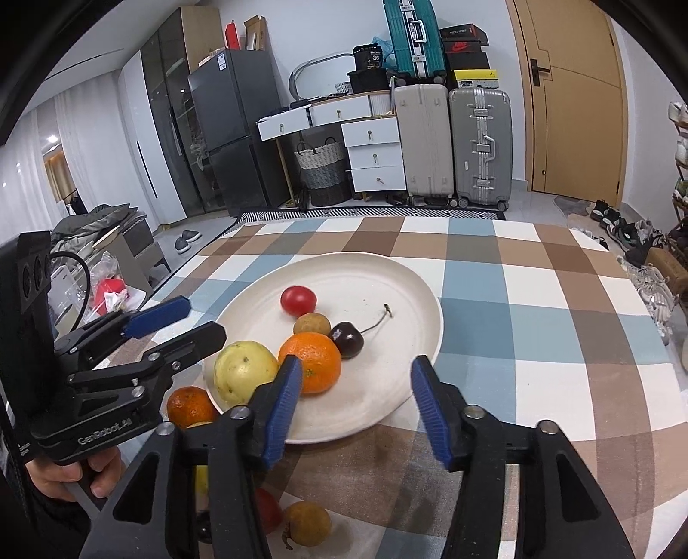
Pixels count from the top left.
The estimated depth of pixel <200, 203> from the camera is 231.1 cm.
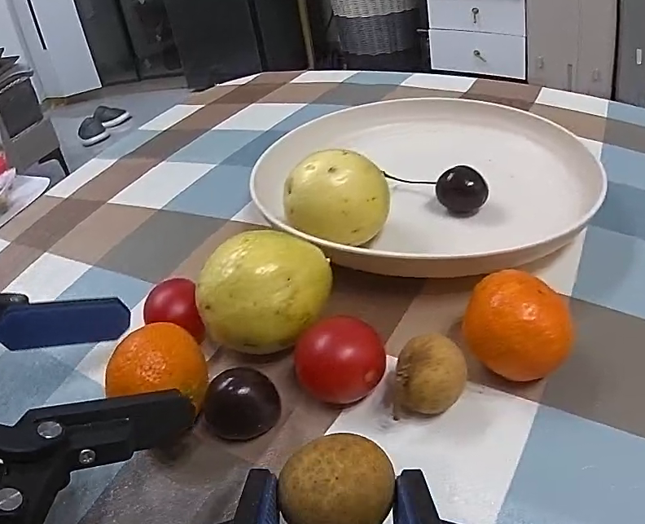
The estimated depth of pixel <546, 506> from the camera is 13.1 cm.
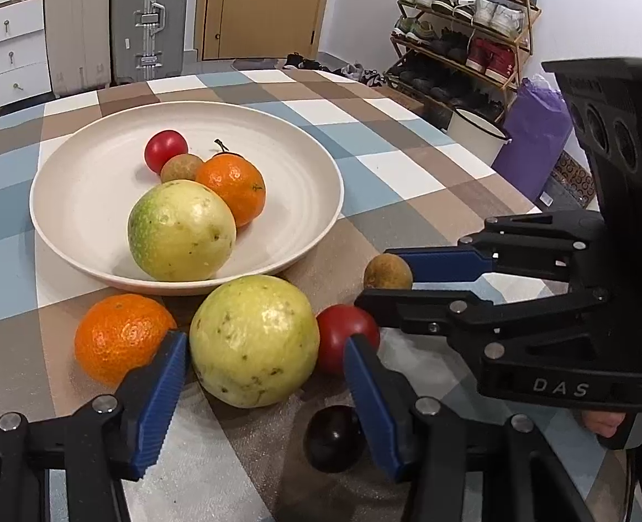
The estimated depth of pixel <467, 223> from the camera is 26.7 cm.
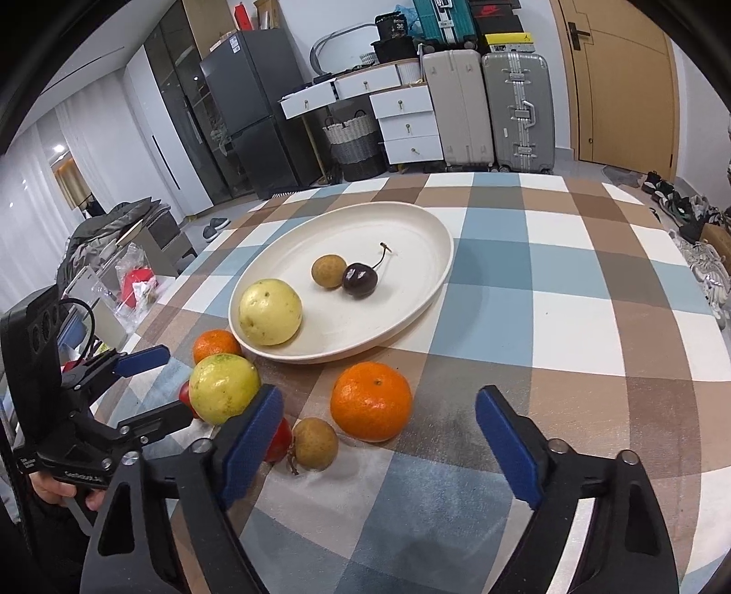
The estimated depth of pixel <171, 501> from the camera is 12.8 cm.
